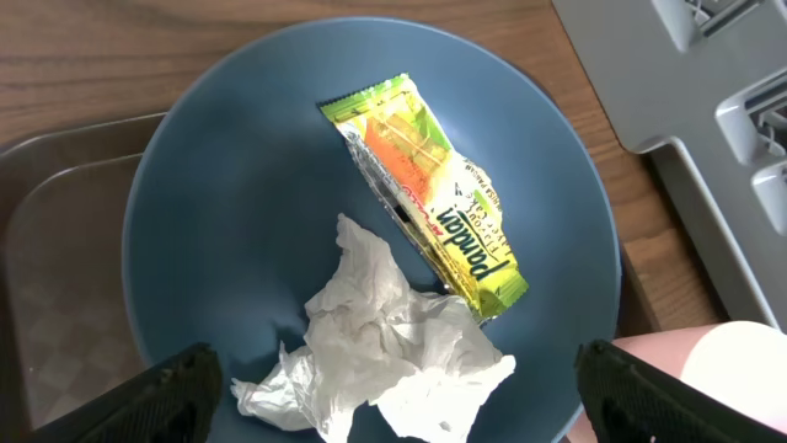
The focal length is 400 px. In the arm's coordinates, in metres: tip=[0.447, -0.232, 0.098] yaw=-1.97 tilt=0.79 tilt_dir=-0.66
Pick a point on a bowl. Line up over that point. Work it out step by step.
Bowl: pixel (247, 182)
Where the gripper would land: (353, 357)
Error right in the image ≈ -0.048 m
Error up in the image ≈ 0.077 m
Image right, in the arm's axes = (cos(yaw), sin(yaw)) = (cos(-1.97), sin(-1.97)) = (-0.389, -0.921)
Image up, in the arm's axes = (-sin(yaw), cos(yaw)) = (0.921, -0.389)
Move = error right × image right + error up × image up = -0.048 × (-0.389, -0.921) + 0.077 × (0.921, -0.389) = (0.090, 0.014) m
Target = tip + move = (0.447, -0.232) + (0.090, 0.014) = (0.537, -0.218) m
Length of the move = √(0.090² + 0.014²) = 0.091 m
Lined up already (within 0.02 m)? 0.091 ≥ 0.02, so no
